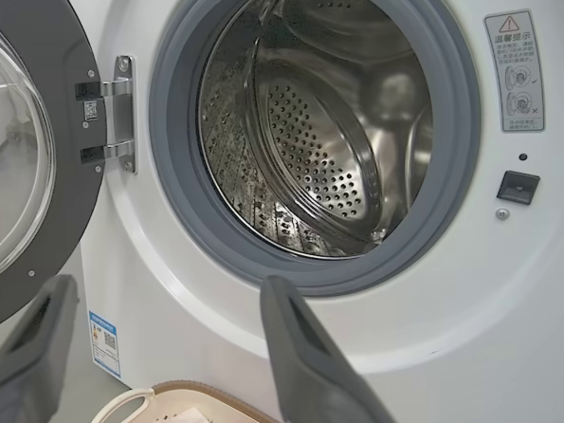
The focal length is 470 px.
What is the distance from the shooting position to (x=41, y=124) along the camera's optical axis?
1.335 ft

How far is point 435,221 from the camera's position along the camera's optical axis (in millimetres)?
402

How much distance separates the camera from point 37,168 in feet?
1.38

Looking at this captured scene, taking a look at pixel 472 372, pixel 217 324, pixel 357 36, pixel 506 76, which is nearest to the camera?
pixel 506 76

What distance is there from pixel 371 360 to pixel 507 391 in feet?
0.34

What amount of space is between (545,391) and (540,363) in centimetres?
2.2

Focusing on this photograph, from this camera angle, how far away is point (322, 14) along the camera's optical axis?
0.66 meters

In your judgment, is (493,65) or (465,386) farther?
(465,386)

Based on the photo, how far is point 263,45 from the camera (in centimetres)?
70.2

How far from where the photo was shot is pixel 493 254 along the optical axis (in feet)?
1.29

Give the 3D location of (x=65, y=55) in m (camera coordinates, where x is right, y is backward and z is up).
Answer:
(-0.209, -0.420, 0.155)

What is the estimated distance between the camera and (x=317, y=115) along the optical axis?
75.4 cm

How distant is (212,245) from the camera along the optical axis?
0.52 m

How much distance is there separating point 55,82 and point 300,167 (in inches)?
17.65

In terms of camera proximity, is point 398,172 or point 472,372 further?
point 398,172

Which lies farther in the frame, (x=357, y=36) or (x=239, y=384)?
(x=357, y=36)

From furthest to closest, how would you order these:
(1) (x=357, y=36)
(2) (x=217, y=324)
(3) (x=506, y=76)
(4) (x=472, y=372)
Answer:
(1) (x=357, y=36)
(2) (x=217, y=324)
(4) (x=472, y=372)
(3) (x=506, y=76)

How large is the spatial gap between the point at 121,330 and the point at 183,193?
0.26m

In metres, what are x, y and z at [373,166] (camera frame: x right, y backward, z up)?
(0.131, -0.778, 0.070)

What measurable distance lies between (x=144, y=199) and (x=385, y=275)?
0.28 meters

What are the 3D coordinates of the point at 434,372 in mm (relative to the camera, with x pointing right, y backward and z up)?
(118, -425, -130)

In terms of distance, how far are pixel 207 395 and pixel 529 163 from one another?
1.316 feet

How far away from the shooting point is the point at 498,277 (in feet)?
1.30
